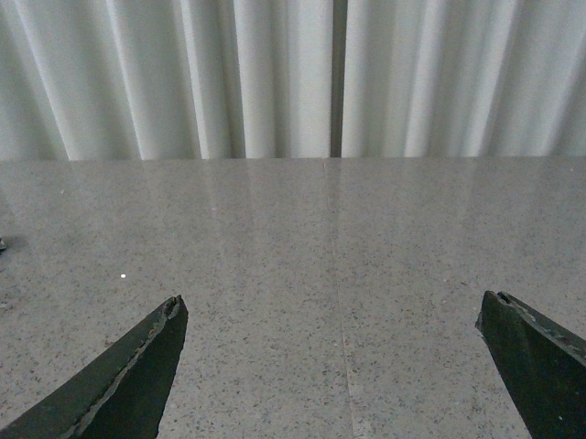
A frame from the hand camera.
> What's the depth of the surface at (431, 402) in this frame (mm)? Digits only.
240
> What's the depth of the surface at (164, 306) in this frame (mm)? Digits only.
90
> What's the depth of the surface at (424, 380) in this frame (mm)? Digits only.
255
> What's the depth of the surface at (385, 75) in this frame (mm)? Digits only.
623
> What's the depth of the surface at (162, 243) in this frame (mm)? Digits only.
417
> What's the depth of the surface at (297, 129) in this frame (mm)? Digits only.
667
